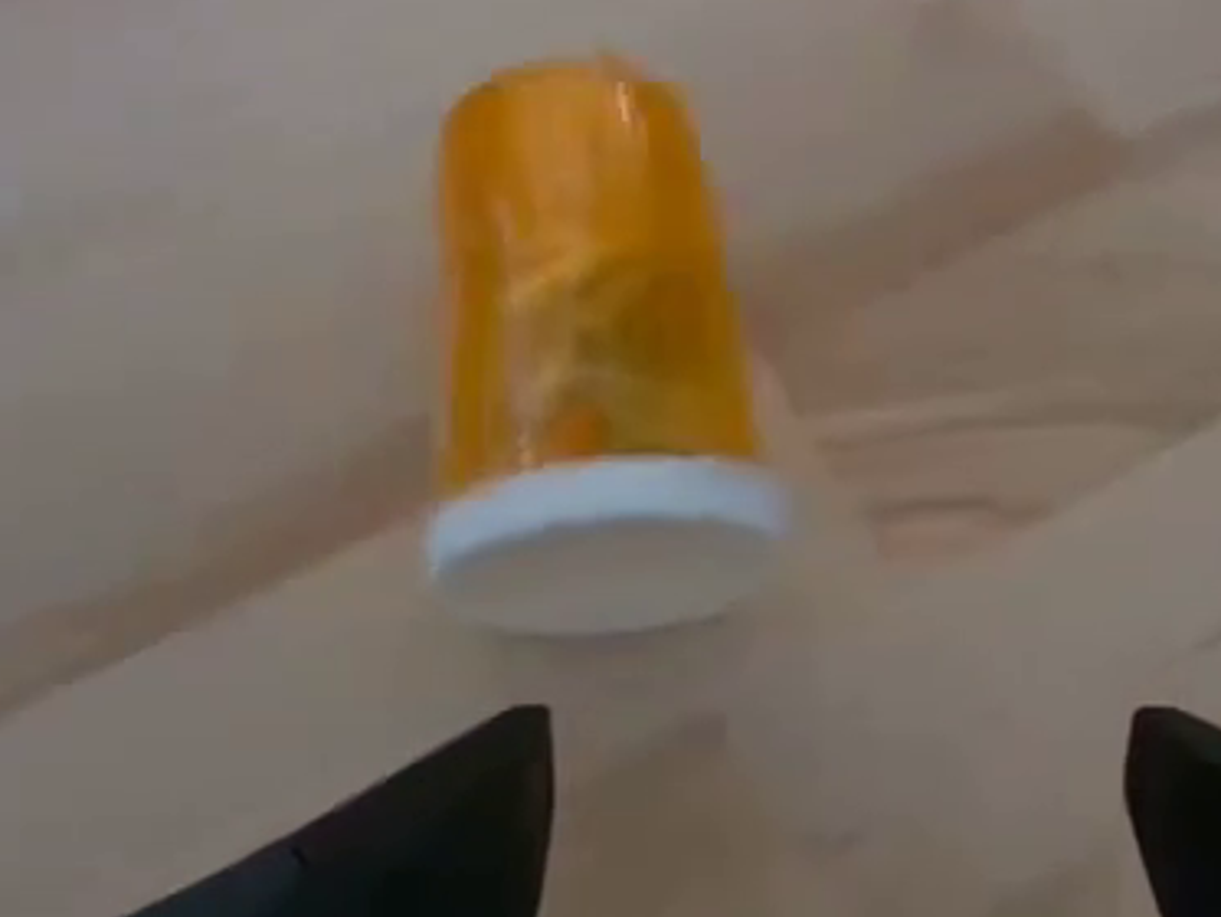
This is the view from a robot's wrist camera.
<question>Estimate the small orange pill bottle's real width, not how big it looks in the image.</question>
<answer>37 mm.</answer>
<question>How long is the small orange pill bottle, measured along its longest visible side?</question>
<answer>77 mm.</answer>
<question>Checking: how far is the small orange pill bottle from my camera right now?</question>
<answer>119 mm.</answer>
